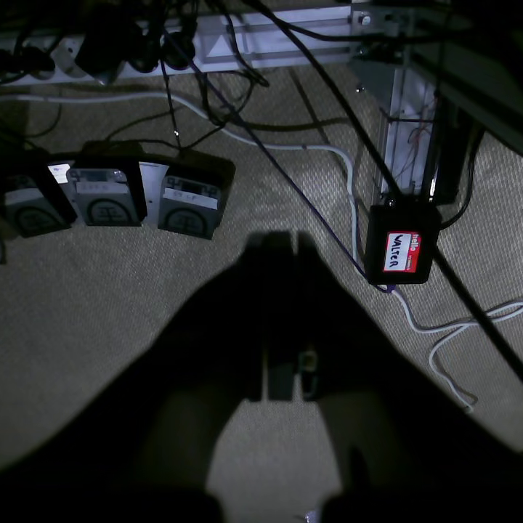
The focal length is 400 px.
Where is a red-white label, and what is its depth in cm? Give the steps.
Position in the image: (402, 251)
Opposite edges: (399, 272), (405, 231)
Span in the image = √((405 - 399)² + (272 - 231)²) = 41 px
Actual span ≈ 6.6 cm
Distance from the camera = focal length × actual span / span in the image = 400 × 6.6 / 41 = 64.4 cm
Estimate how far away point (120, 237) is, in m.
0.697
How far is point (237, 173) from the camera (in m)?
0.625
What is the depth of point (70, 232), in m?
0.688
